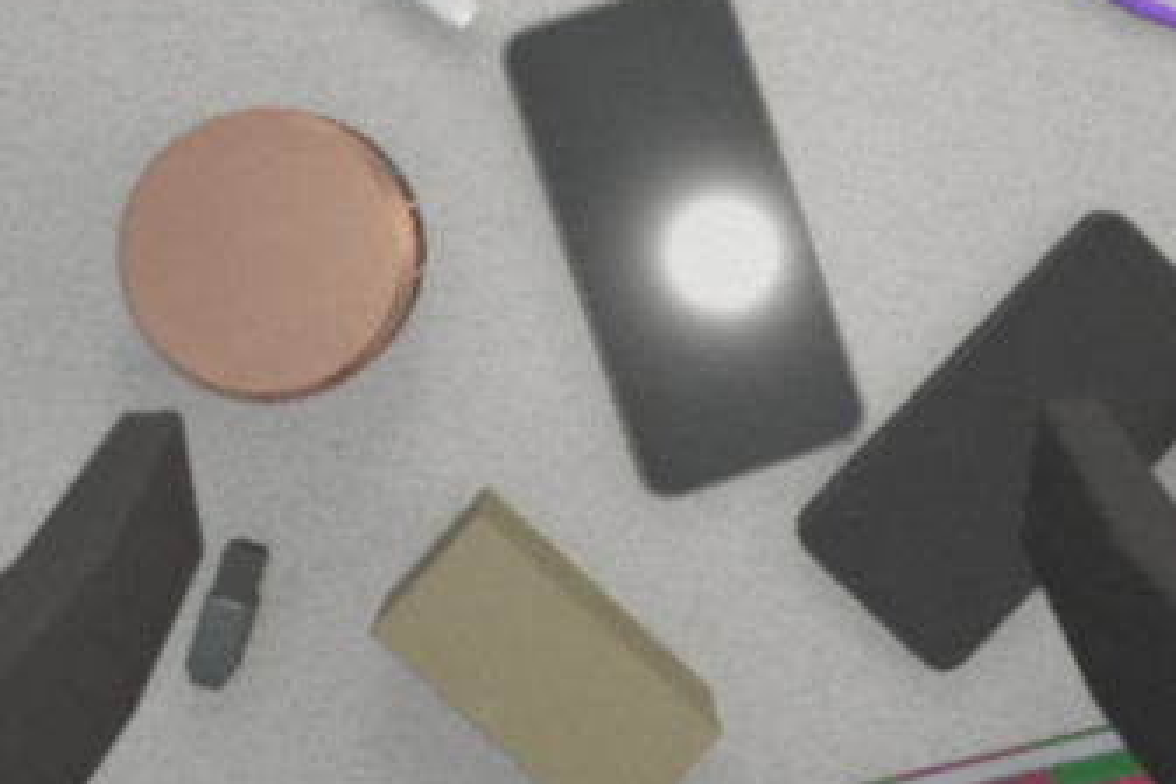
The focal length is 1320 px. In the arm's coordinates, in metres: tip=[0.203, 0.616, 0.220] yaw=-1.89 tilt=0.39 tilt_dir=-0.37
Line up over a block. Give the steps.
Block: at (547, 666)
Going straight down, the gripper lands at: (595, 290)
Offset right in the image ≈ -0.015 m
Offset up in the image ≈ -0.104 m
Image right, in the arm's axes = (cos(yaw), sin(yaw)) = (cos(-1.89), sin(-1.89)) = (-0.314, -0.949)
Image up, in the arm's axes = (-sin(yaw), cos(yaw)) = (0.949, -0.314)
Move = offset right · image right + offset up · image up = -0.015 · (-0.314, -0.949) + (-0.104) · (0.949, -0.314) = (-0.094, 0.047) m
Target = tip + move = (0.203, 0.616) + (-0.094, 0.047) = (0.109, 0.663) m
Distance to move = √((-0.094)² + 0.047²) = 0.105 m
Lined up already (within 0.02 m)? 0.105 ≥ 0.02, so no
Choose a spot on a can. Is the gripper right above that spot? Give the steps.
Can: at (271, 253)
Going straight down, the gripper lands at: (595, 290)
Offset right in the image ≈ -0.091 m
Offset up in the image ≈ 0.015 m
Image right, in the arm's axes = (cos(yaw), sin(yaw)) = (cos(-1.89), sin(-1.89)) = (-0.314, -0.949)
Image up, in the arm's axes = (-sin(yaw), cos(yaw)) = (0.949, -0.314)
Move = offset right · image right + offset up · image up = -0.091 · (-0.314, -0.949) + 0.015 · (0.949, -0.314) = (0.043, 0.082) m
Target = tip + move = (0.203, 0.616) + (0.043, 0.082) = (0.246, 0.698) m
Distance to move = √(0.043² + 0.082²) = 0.093 m
Lined up (within 0.02 m)? 0.093 ≥ 0.02, so no
